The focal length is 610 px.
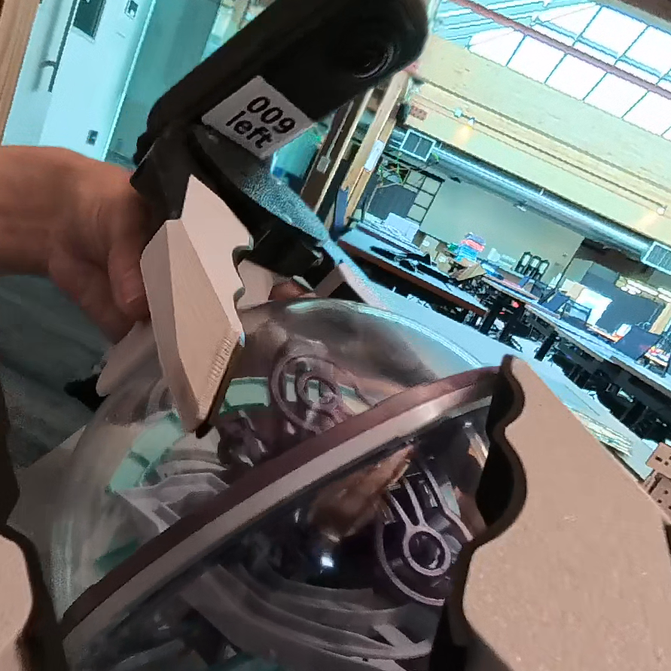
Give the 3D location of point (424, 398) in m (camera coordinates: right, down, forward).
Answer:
(0.017, 0.014, 0.128)

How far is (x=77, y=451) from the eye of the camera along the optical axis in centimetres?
15.8

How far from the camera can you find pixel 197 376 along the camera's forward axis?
13.3 cm

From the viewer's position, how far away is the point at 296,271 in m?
0.251

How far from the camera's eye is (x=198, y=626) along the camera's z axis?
0.120 meters

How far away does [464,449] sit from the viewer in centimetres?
14.1

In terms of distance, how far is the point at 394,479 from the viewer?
0.131m

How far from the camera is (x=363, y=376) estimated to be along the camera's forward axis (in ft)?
0.478

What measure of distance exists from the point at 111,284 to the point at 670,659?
199mm

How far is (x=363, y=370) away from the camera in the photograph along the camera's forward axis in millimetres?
147

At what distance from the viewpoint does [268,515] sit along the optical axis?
0.118 m

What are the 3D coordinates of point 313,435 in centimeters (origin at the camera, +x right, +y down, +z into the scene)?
(-0.5, 2.1, 12.3)

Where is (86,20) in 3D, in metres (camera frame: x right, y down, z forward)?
(-1.762, -2.153, 4.264)
